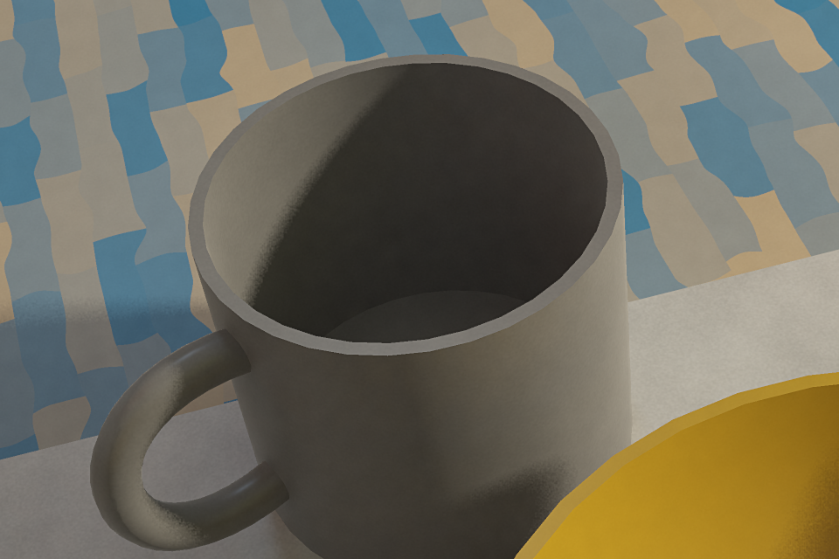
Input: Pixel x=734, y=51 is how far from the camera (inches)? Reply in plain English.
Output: Pixel x=734, y=51 has a depth from the camera of 17.9 inches.
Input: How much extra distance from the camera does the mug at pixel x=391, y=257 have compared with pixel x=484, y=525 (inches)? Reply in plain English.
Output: Measured from the camera, the mug at pixel x=391, y=257 sits behind pixel x=484, y=525 by 2.3 inches.
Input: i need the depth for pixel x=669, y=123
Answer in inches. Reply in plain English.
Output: Pixel x=669, y=123 has a depth from the camera of 17.2 inches.
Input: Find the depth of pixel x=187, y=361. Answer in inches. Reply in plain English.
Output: In camera coordinates, pixel x=187, y=361 has a depth of 12.0 inches.
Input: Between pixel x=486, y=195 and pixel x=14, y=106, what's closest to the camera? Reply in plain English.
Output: Between pixel x=486, y=195 and pixel x=14, y=106, the lens is nearest to pixel x=486, y=195.
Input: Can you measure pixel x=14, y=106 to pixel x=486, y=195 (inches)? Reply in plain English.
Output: distance from pixel x=14, y=106 to pixel x=486, y=195 is roughly 6.9 inches
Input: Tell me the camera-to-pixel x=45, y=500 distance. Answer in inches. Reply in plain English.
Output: The distance between the lens and pixel x=45, y=500 is 14.6 inches.
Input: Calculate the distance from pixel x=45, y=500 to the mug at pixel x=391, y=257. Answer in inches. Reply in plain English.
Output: The direct distance between pixel x=45, y=500 and the mug at pixel x=391, y=257 works out to 3.9 inches.
